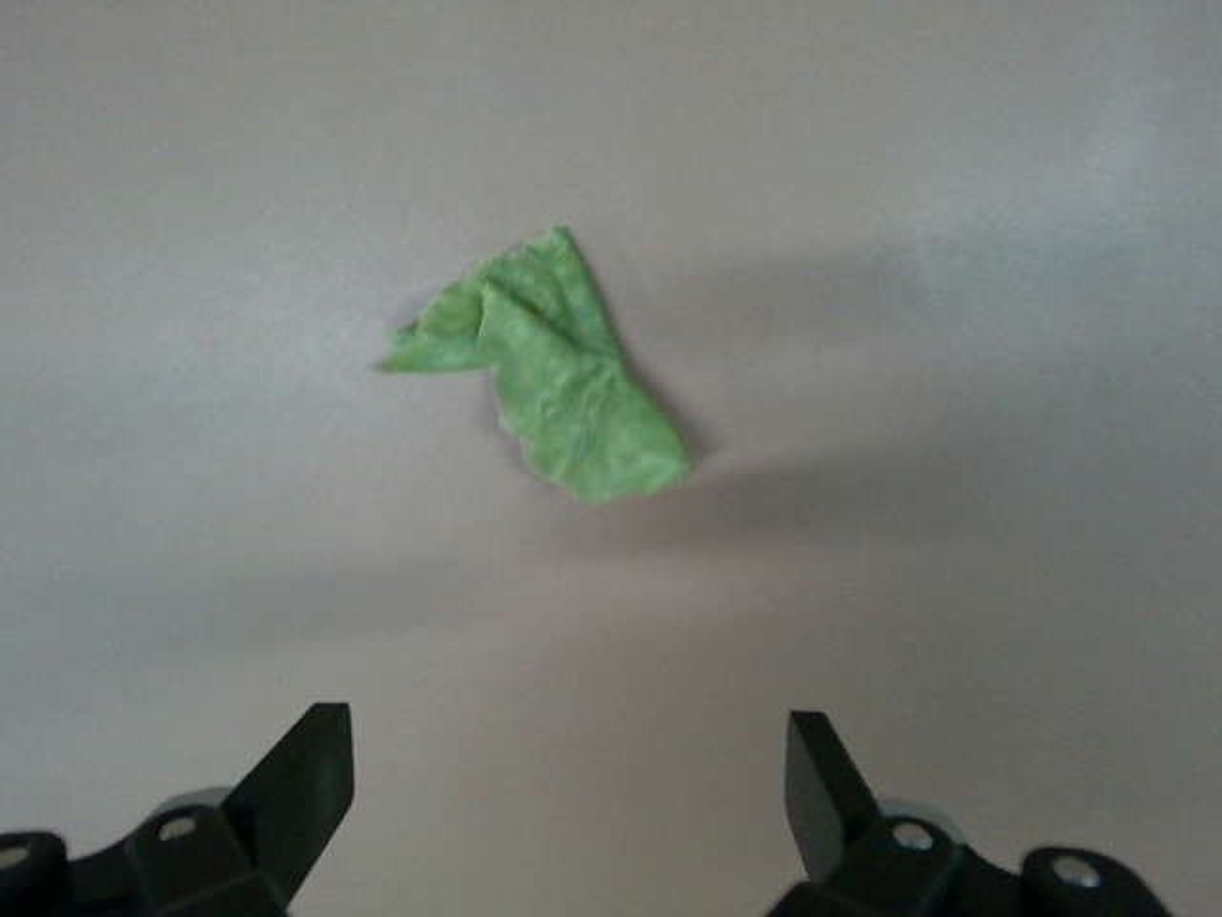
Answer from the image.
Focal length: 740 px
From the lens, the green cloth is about eleven inches away.
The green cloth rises one inch from the table.
